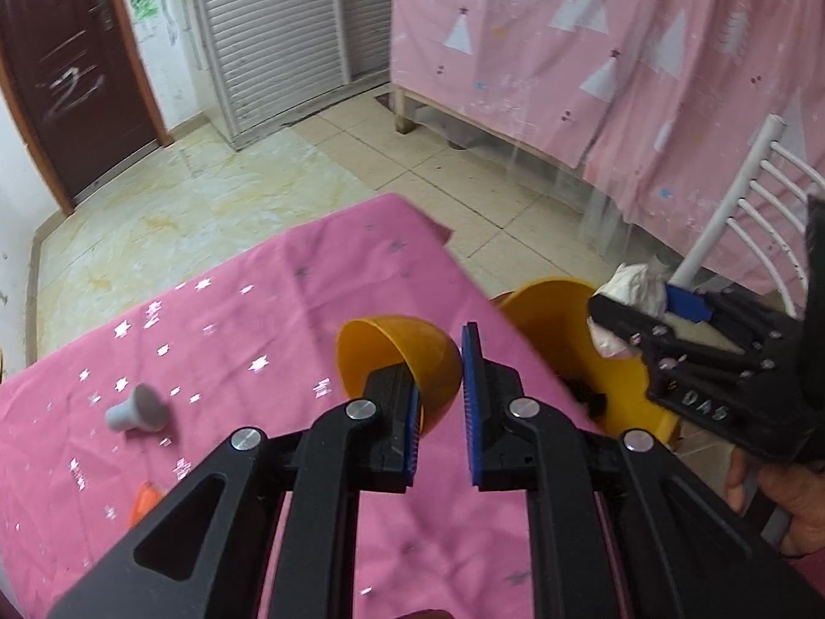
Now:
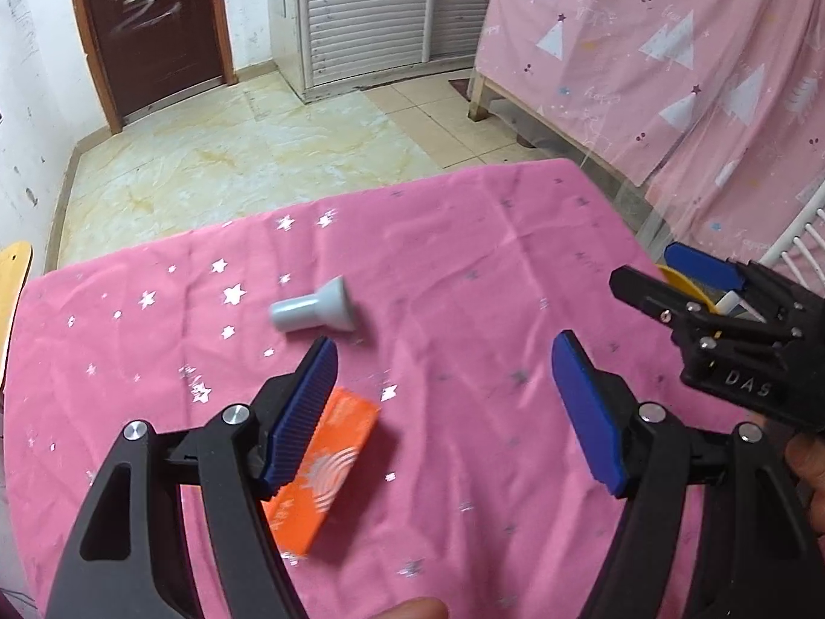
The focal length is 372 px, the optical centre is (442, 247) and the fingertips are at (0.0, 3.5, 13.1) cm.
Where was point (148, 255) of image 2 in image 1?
[50, 366]
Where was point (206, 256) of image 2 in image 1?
[77, 367]
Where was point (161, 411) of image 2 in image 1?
[66, 497]
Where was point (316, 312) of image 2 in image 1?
[127, 416]
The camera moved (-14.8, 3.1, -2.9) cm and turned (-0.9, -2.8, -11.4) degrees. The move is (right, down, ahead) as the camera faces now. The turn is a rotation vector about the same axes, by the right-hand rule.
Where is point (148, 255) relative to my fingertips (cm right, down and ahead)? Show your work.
In image 1: (50, 366)
Lens distortion: too large to triangulate
Estimated depth ≈ 22.7 cm
Right of the camera ≈ -23.3 cm
Down from the camera ≈ 0.6 cm
From the fingertips = (right, down, depth) - fingertips = (-23.3, 0.6, 22.7) - (0.0, 3.5, 13.1) = (-23.3, -2.9, 9.6) cm
Between the fingers? no
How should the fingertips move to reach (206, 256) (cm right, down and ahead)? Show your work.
In image 1: (77, 367)
Lens distortion: too large to triangulate
Estimated depth ≈ 23.6 cm
Right of the camera ≈ -17.5 cm
Down from the camera ≈ 0.7 cm
From the fingertips = (right, down, depth) - fingertips = (-17.5, 0.7, 23.6) - (0.0, 3.5, 13.1) = (-17.5, -2.8, 10.5) cm
Between the fingers? no
